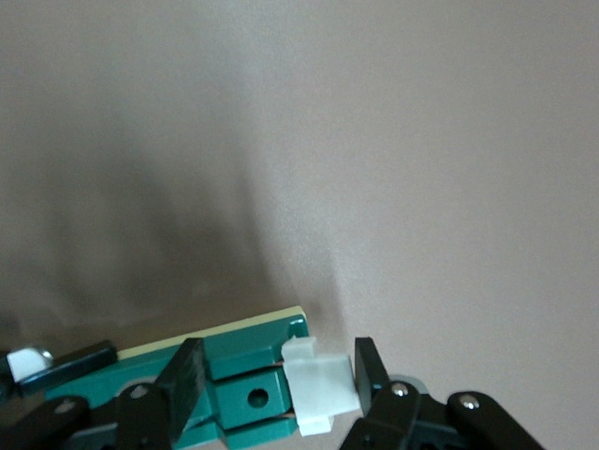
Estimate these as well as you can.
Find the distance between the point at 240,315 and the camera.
It's 7.8 inches away.
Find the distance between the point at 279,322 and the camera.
It's 7.2 inches away.
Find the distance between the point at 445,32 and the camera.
It's 8.5 inches away.
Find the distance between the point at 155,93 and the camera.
It's 7.6 inches away.
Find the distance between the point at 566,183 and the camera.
It's 8.9 inches away.
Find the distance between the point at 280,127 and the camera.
It's 7.9 inches away.
